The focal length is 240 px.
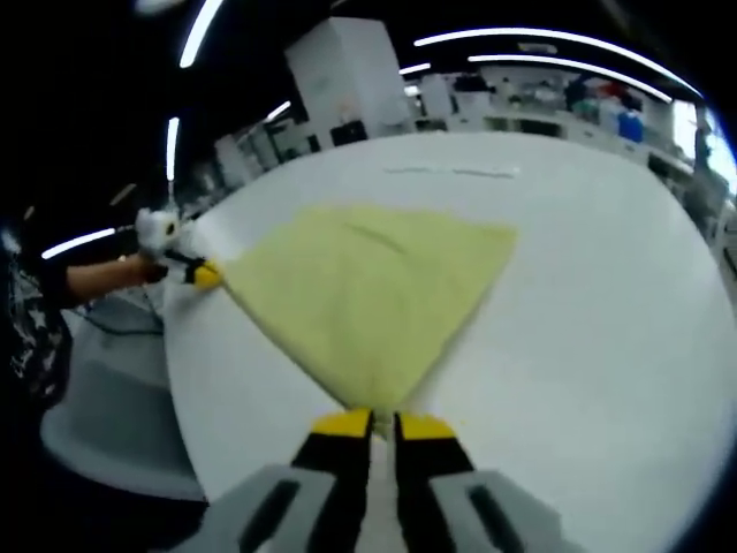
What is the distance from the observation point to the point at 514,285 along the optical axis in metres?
0.176

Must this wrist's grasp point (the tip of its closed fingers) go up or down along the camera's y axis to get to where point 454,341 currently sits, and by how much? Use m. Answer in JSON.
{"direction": "up", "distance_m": 0.026}

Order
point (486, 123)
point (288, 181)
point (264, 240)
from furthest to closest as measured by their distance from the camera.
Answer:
point (486, 123) → point (288, 181) → point (264, 240)

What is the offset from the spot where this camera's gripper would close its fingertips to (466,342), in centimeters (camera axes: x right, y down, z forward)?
(4.8, -2.6, 2.6)

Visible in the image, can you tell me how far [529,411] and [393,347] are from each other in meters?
0.096

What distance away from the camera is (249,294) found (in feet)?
0.877

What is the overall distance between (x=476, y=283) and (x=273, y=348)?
0.180 metres

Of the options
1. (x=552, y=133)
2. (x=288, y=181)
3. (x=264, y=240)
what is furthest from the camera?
(x=552, y=133)

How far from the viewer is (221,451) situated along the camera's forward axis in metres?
0.132

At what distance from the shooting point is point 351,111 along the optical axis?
2.158 meters

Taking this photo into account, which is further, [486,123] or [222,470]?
[486,123]

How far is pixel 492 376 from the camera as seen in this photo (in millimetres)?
132

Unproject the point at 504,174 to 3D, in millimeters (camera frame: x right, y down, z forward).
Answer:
(228, -224, 351)

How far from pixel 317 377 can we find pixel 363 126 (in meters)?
2.897

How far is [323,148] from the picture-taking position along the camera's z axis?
9.061 ft

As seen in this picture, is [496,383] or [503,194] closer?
[496,383]

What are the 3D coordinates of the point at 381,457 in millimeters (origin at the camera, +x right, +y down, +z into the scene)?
(2, 89, 114)

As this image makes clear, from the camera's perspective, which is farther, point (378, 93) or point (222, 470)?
point (378, 93)

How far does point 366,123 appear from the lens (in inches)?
87.44

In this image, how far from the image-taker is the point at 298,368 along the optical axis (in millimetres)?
175

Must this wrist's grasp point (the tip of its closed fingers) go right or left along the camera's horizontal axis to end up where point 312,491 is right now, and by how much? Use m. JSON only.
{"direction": "left", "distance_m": 0.029}

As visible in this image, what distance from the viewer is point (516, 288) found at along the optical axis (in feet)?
0.568

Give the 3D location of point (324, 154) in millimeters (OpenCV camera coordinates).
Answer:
(-307, -812, 1166)

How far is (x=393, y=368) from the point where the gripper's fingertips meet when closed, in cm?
2.1

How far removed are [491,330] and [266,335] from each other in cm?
19.4

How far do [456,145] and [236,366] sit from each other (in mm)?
759

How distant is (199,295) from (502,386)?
443 mm
